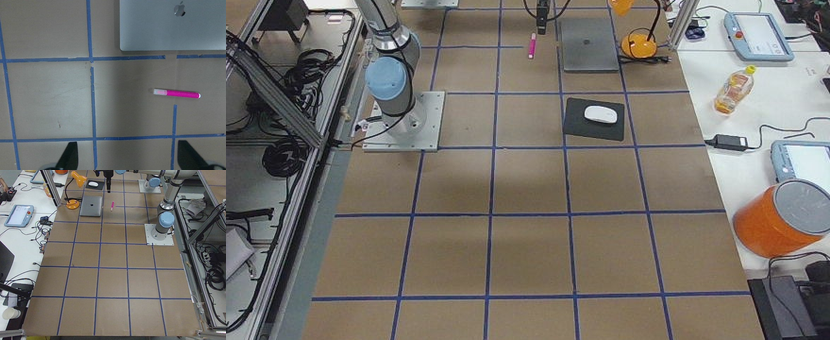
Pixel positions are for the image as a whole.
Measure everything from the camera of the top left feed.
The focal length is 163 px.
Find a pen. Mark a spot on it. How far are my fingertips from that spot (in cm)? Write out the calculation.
Where the fingertips would meet: pixel (126, 144), depth ≈ 16.0 cm
Pen: pixel (176, 93), depth ≈ 46.2 cm
Forward = object depth − fingertip depth = 46.2 − 16.0 = 30.2 cm
Right of the fingertips ≈ 16.4 cm
Down from the fingertips ≈ -3.3 cm
Total distance = √(forward² + right² + down²) = √(30.2² + 16.4² + (-3.3)²) = 34.5 cm
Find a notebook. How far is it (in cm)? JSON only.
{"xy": [173, 25], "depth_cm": 42.9}
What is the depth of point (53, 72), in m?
0.46
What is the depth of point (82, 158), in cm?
50.8
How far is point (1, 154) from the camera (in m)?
0.50
